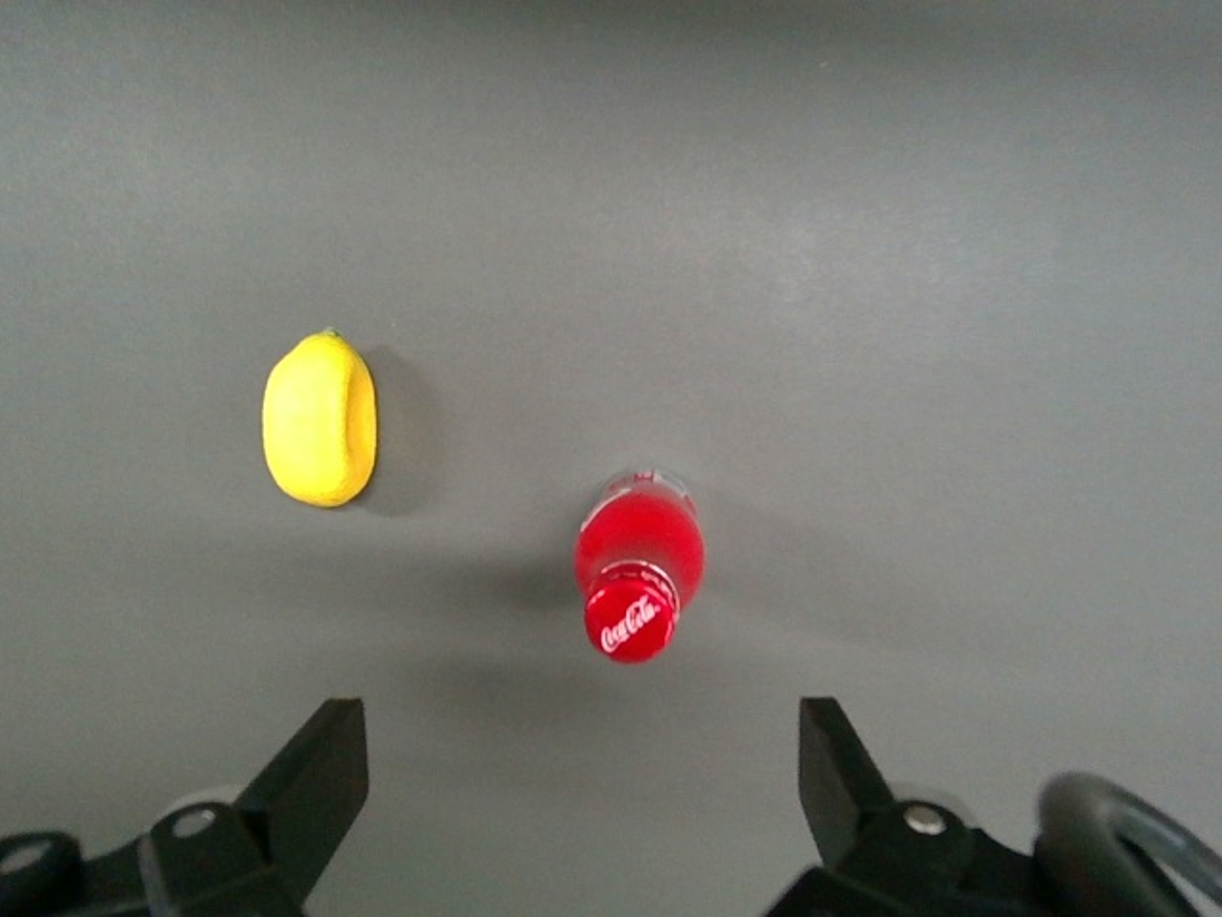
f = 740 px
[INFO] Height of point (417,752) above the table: 0.0 in
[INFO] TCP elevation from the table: 9.4 in
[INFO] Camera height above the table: 15.2 in
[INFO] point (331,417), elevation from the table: 1.9 in
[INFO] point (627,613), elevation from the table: 7.2 in
